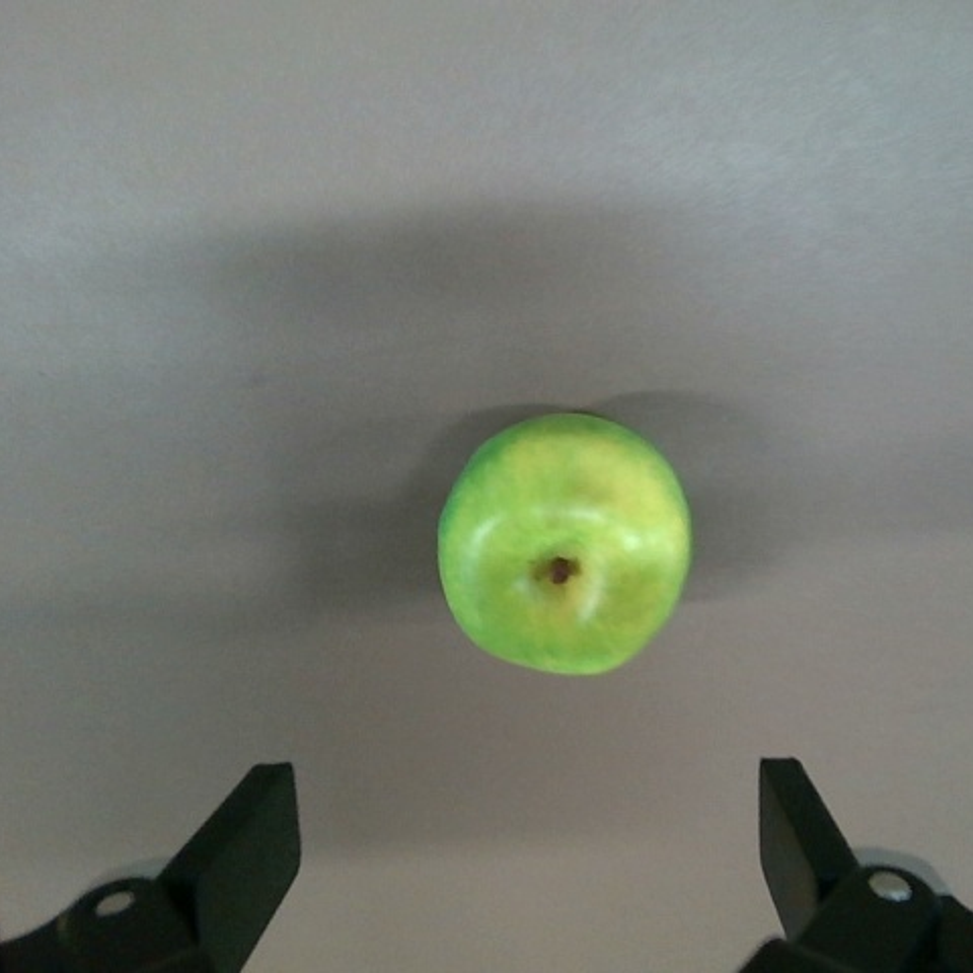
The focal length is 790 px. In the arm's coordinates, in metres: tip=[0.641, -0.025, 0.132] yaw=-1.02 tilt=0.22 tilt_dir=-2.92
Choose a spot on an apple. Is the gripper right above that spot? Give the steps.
Apple: pixel (564, 542)
Spot straight below the gripper: (558, 619)
Gap right in the image ≈ 0.002 m
Gap up in the image ≈ 0.024 m
Image right, in the arm's axes = (cos(yaw), sin(yaw)) = (cos(-1.02), sin(-1.02)) = (0.523, -0.852)
Image up, in the arm's axes = (-sin(yaw), cos(yaw)) = (0.852, 0.523)
Move = gap right * image right + gap up * image up = 0.002 * (0.523, -0.852) + 0.024 * (0.852, 0.523) = (0.021, 0.011) m
Target = tip + move = (0.641, -0.025) + (0.021, 0.011) = (0.662, -0.014) m
Length of the move = sqrt(0.021^2 + 0.011^2) = 0.024 m
Lined up (within 0.02 m)? 0.024 >= 0.02, so no
